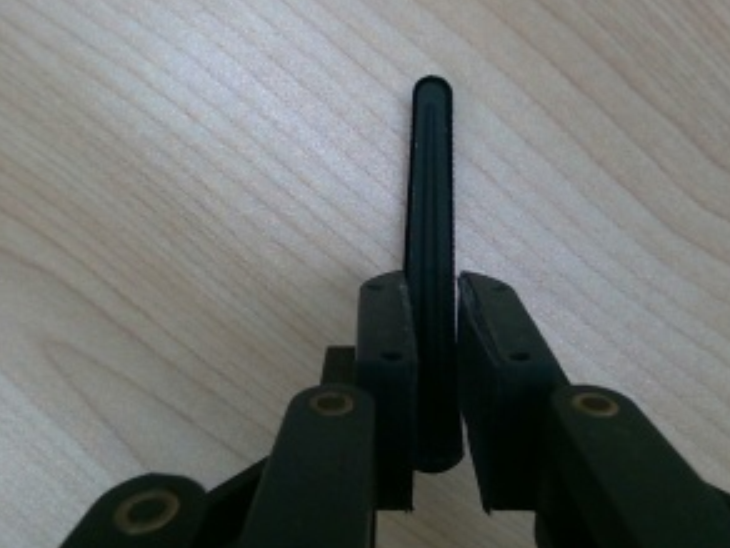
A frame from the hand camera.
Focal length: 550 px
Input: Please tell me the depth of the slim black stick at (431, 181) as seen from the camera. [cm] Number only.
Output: 10.9
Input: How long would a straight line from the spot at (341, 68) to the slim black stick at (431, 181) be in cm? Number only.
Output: 3.4
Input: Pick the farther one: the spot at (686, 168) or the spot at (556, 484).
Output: spot at (686, 168)
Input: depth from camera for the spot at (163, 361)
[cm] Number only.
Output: 11.9
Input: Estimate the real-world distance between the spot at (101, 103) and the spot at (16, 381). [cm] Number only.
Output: 6.2
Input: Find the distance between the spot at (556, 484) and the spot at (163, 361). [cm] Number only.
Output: 8.5
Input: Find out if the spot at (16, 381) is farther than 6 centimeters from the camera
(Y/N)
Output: Y
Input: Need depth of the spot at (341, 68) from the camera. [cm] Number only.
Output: 12.0
